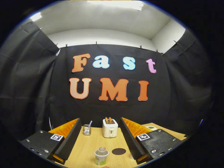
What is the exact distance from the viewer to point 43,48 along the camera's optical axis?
2.013 feet

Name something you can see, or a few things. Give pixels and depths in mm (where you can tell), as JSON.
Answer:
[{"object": "small wire holder", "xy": [86, 129]}, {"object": "dark round coaster", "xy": [118, 151]}, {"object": "white toaster", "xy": [109, 128], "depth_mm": 494}, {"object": "cup", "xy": [101, 155]}]

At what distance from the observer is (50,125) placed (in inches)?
22.73

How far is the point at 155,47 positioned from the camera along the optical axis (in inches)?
82.72

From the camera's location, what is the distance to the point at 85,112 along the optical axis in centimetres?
77.6

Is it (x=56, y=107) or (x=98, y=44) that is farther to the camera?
(x=98, y=44)

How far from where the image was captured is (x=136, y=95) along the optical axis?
2.967ft

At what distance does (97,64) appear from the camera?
0.96 m

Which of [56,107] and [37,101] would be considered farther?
[56,107]

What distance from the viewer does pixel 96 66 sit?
94.8 centimetres

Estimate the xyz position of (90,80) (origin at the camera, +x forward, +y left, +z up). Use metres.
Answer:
(0.876, 0.247, 0.057)

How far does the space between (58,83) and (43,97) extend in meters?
0.30

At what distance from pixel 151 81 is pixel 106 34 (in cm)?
208.3

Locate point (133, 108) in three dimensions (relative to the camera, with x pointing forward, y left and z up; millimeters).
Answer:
(857, -271, -327)

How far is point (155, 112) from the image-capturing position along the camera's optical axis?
0.90 meters

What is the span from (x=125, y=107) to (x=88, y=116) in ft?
1.45

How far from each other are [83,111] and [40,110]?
536mm

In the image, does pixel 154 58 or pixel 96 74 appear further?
pixel 154 58
